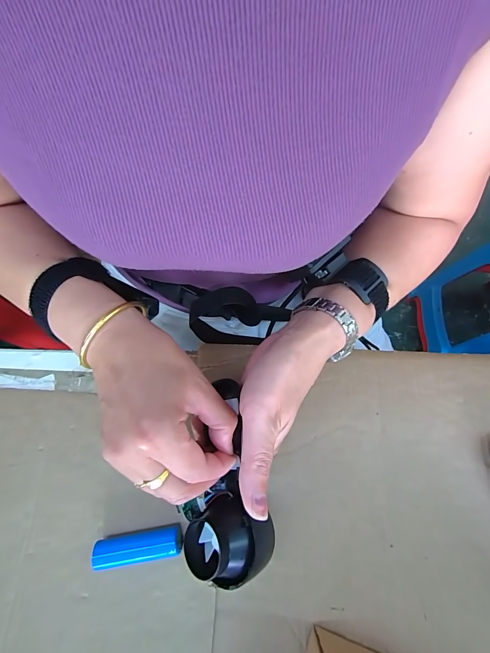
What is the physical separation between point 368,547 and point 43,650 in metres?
0.29

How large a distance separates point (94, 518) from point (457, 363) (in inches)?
15.07

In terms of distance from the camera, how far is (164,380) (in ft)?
0.69

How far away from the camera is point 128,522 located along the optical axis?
29.5 centimetres

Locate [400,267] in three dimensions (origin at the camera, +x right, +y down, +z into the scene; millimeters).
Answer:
(137, -52, 279)

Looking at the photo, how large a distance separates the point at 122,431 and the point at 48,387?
19.1 cm

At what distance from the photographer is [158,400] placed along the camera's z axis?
0.20 m

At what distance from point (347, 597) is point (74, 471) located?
0.27m

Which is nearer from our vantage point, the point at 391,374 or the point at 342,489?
the point at 342,489

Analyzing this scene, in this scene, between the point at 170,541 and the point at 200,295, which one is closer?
the point at 170,541

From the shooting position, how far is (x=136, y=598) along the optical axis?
0.895 ft

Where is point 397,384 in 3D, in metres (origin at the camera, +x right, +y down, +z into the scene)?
(0.155, 0.059, 0.320)

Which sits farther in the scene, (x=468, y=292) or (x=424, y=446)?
(x=468, y=292)

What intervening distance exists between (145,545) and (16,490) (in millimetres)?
142

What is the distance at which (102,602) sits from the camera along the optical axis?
10.69 inches

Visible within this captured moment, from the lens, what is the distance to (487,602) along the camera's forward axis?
0.26 m

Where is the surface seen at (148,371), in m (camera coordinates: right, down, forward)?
(-0.064, 0.029, 0.208)

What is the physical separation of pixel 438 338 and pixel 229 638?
0.92 meters

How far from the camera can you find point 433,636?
0.26 metres

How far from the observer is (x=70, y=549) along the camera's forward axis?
28.3 centimetres

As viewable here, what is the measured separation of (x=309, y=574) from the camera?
26.8 cm
